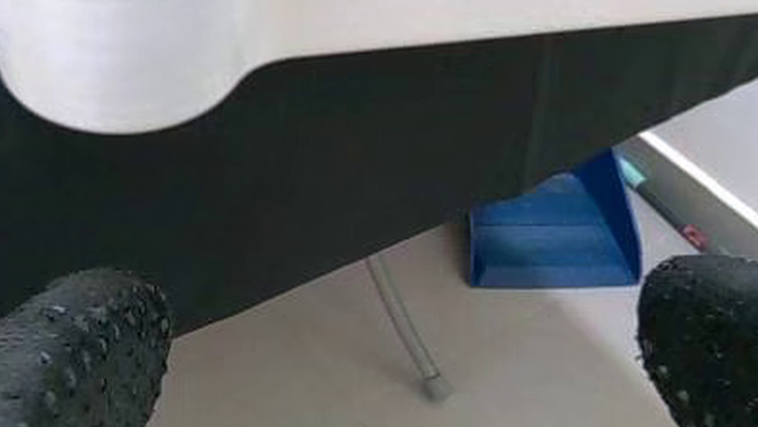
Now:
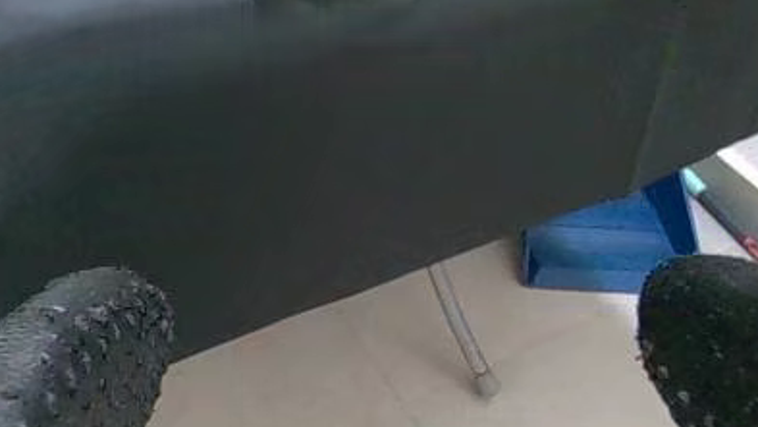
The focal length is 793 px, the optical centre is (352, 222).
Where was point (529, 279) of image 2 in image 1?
[475, 279]
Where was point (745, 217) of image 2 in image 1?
[684, 206]
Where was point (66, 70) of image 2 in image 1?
out of view
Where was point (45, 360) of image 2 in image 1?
on the gripper
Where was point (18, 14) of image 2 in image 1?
out of view
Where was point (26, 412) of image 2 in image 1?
on the gripper
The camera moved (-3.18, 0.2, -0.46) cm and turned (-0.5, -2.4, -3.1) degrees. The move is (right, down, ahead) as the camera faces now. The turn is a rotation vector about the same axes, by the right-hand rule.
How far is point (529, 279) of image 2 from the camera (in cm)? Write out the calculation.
Same point in image 1: (475, 279)
Lens distortion: small
Corrected for the turn = (475, 279) rotated by (0.5, 2.4, 3.1) degrees = (506, 280)
Parallax in x = 506 - 529 = -23 px
Pixels from centre = 506 - 352 = 154 px
Depth = (focal length * move right - pixels from centre * move ahead) / parallax = (793 * (-3.18) - 154 * (-0.46)) / (-23) = (-2521.74 - (-70.84)) / (-23) = -2450.9 / (-23) = 106.6 cm
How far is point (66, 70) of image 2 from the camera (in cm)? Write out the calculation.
Same point in image 1: out of view, so can't triangulate
Depth ≈ 20.6 cm
